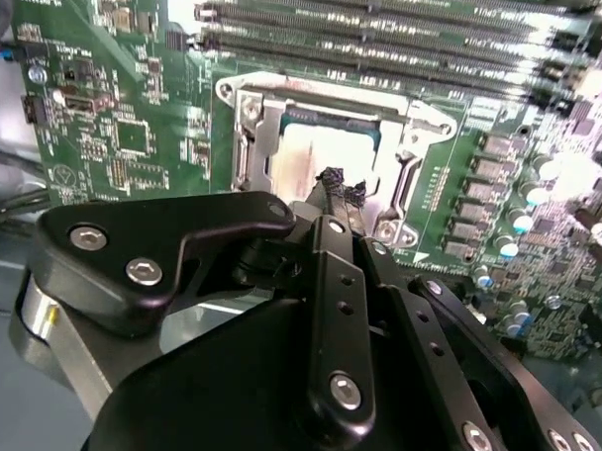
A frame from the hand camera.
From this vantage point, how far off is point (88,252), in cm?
7.0 cm.

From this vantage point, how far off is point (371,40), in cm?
14.9 cm.

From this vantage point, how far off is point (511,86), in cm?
15.1 cm.

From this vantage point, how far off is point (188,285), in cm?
9.4 cm.

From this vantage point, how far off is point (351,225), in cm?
13.3 cm.

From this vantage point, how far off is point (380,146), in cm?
16.5 cm.

